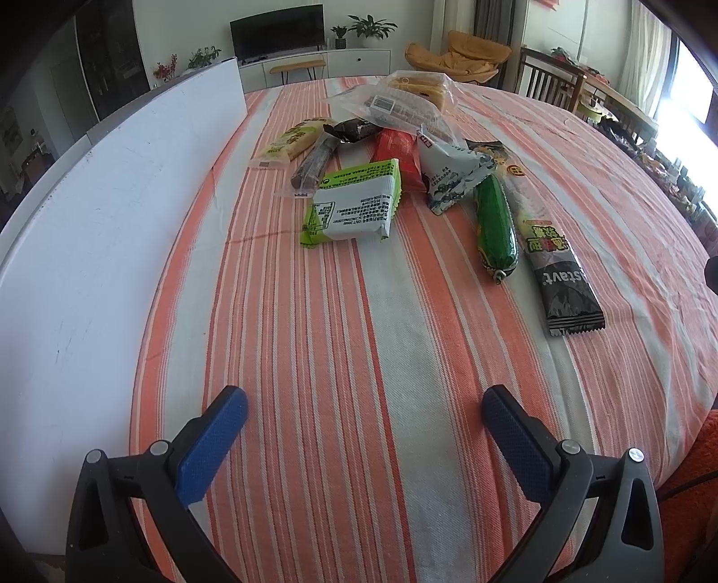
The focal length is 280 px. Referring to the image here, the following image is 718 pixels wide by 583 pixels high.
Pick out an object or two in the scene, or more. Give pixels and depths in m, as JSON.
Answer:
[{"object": "red pack", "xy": [400, 153], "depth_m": 0.167}, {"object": "green-and-white pack", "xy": [352, 204], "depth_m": 0.145}, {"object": "long black pack", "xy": [554, 269], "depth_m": 0.134}, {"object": "green sausage-shaped pack", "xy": [495, 224], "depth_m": 0.142}, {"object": "white-blue pouch", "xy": [451, 173], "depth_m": 0.161}, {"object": "striped tablecloth", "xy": [359, 341], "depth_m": 0.127}]

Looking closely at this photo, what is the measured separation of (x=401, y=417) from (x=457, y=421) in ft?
0.079

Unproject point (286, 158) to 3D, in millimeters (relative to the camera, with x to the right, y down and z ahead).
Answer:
(-65, -128, 204)

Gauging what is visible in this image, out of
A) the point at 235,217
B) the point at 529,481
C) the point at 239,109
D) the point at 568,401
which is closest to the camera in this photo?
the point at 529,481

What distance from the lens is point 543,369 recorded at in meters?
0.116

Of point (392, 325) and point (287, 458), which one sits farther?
point (392, 325)

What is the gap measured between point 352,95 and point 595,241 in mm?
255

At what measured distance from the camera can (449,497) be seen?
89 mm

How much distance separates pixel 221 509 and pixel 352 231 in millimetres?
150

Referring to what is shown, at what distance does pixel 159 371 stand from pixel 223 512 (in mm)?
80

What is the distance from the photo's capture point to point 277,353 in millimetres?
123

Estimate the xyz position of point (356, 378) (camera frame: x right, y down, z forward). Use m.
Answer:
(-0.003, 0.031, 0.117)

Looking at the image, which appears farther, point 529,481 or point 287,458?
point 287,458

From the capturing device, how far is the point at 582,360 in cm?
11.6

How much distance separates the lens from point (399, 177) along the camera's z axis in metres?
0.149

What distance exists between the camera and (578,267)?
0.132m

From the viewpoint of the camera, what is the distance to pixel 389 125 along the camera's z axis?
0.200m

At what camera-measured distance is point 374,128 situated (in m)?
0.210
